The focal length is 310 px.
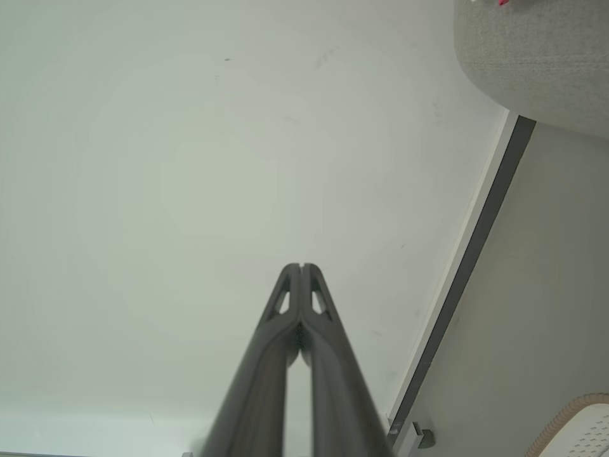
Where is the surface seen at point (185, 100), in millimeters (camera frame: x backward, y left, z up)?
(-558, 209, 223)

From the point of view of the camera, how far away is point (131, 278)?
710 mm

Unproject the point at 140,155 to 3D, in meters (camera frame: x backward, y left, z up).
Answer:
(-0.592, 0.310, 0.138)

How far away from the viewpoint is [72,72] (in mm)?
524

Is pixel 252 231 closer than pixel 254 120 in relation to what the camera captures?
No

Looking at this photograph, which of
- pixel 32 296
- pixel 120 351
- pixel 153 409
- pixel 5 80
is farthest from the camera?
pixel 153 409

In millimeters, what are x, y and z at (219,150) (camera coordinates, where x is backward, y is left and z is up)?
(-598, 163, 146)

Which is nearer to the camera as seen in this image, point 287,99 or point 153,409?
point 287,99

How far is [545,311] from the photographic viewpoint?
21.70 inches

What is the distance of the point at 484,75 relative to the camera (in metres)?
0.303

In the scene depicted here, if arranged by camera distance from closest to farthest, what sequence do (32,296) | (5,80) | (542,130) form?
(5,80) < (542,130) < (32,296)

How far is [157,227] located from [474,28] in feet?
2.045

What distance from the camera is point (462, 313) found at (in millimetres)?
786

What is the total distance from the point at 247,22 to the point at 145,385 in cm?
94.8

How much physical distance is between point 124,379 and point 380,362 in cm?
74.9

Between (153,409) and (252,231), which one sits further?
(153,409)

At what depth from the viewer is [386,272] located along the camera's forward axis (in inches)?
29.51

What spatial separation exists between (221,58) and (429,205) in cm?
49.2

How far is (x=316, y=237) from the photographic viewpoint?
2.277 feet

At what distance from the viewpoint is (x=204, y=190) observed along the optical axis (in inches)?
24.87

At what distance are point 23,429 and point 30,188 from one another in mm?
848

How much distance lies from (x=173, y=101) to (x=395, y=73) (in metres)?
0.391

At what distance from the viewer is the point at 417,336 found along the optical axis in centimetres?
85.2
